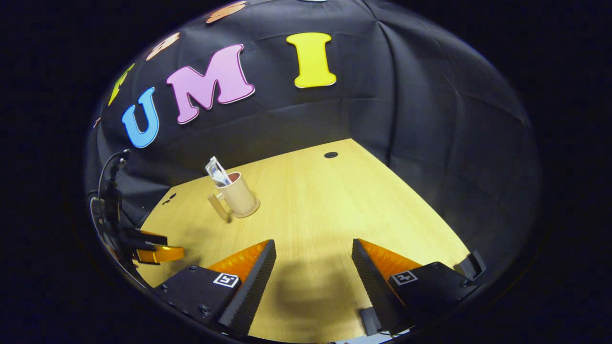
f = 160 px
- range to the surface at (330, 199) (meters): 0.377
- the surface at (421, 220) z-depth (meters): 0.240
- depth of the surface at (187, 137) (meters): 0.531
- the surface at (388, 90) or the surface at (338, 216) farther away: surface at (388, 90)
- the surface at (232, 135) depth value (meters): 0.595
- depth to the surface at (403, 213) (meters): 0.274
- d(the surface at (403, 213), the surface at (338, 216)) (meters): 0.143
